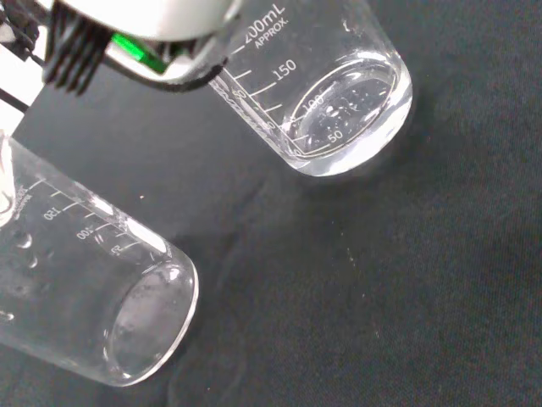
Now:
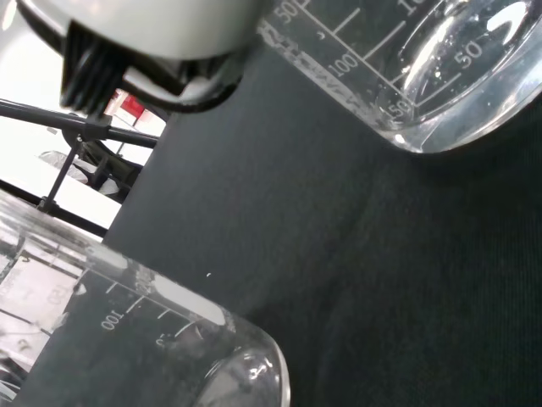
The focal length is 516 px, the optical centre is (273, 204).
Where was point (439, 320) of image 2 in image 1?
[287, 270]
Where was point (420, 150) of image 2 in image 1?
[303, 171]
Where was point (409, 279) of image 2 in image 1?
[278, 244]
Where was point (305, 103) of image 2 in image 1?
hidden
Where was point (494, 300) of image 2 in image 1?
[314, 266]
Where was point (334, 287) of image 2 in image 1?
[234, 236]
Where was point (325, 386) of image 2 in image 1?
[219, 293]
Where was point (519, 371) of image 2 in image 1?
[314, 302]
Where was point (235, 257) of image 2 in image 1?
[165, 190]
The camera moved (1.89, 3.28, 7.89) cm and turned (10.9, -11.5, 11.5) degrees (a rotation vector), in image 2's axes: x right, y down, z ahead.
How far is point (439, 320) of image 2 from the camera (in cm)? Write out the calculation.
Match in image 1: (287, 270)
Lens distortion: small
With the camera's turn undone = (287, 270) rotated by (-10.9, 11.5, -11.5) degrees = (420, 361)
Shift in y = 361 - 320 = 41 px
Pixels from centre = 361 - 204 = 157 px
Depth = (focal length * move down - pixels from centre * move ahead) / shift = (516 * 3.28 - 157 * 7.89) / 41 = (1692.48 - 1238.73) / 41 = 453.75 / 41 = 11.1 cm
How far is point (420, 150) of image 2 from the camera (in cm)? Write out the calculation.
Match in image 1: (303, 171)
Lens distortion: small
With the camera's turn undone = (303, 171) rotated by (-10.9, 11.5, -11.5) degrees = (412, 253)
Shift in y = 253 - 150 = 103 px
Pixels from centre = 253 - 204 = 49 px
Depth = (focal length * move down - pixels from centre * move ahead) / shift = (516 * 3.28 - 49 * 7.89) / 103 = (1692.48 - 386.61) / 103 = 1305.87 / 103 = 12.7 cm
